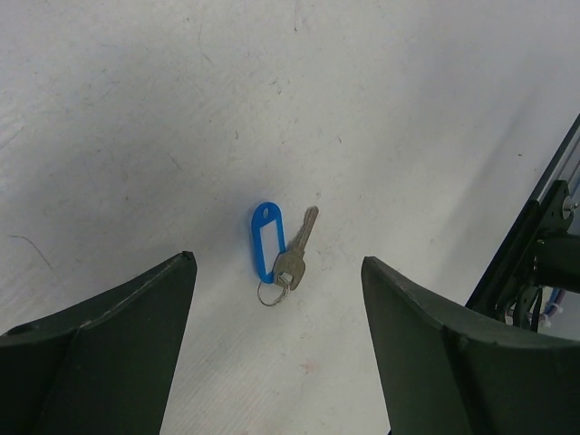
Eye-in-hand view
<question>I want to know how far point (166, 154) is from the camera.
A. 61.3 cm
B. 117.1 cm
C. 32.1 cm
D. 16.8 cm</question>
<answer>D</answer>
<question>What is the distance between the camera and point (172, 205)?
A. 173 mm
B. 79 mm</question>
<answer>A</answer>
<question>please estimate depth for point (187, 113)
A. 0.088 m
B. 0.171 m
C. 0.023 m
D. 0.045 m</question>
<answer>B</answer>
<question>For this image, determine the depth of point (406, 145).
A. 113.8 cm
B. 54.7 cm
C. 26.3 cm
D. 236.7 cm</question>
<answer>C</answer>
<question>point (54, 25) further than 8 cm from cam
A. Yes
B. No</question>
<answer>A</answer>
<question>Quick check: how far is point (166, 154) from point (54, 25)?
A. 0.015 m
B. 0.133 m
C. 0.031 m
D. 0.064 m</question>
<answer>D</answer>
